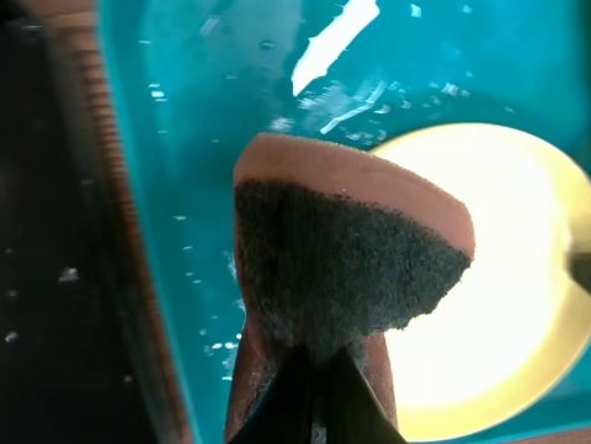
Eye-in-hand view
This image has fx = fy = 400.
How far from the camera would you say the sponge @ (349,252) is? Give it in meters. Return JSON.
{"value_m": 0.091}
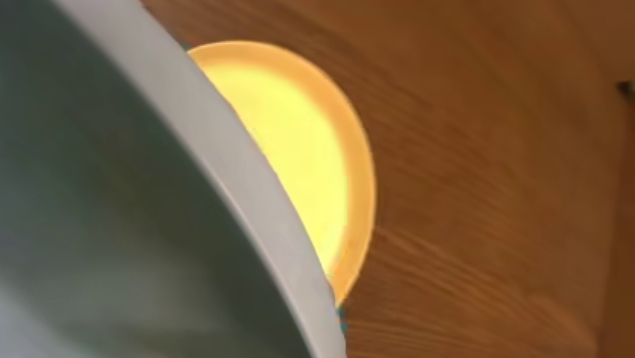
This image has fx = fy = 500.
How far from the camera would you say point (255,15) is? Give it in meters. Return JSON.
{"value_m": 0.330}
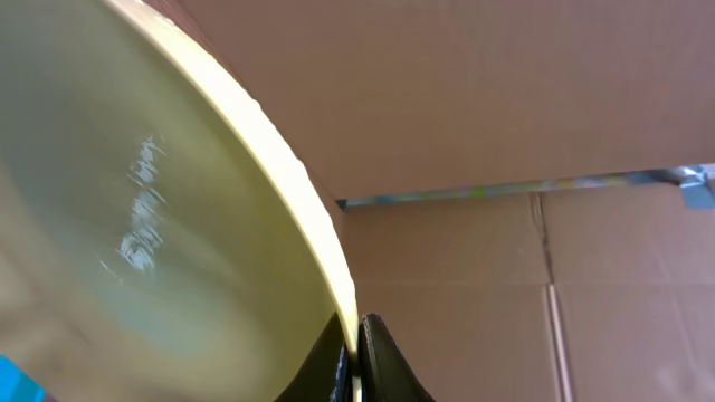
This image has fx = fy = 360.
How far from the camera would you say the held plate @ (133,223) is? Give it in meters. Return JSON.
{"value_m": 0.123}
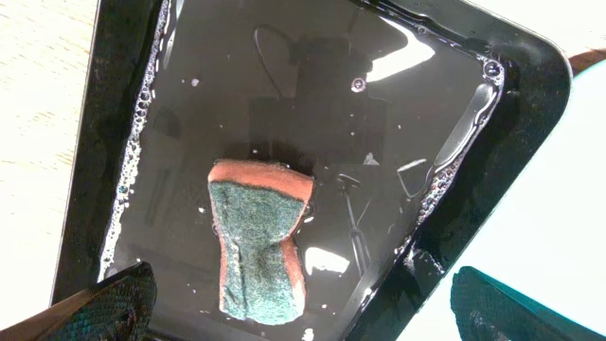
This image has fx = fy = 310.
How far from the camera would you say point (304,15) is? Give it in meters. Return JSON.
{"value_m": 0.146}
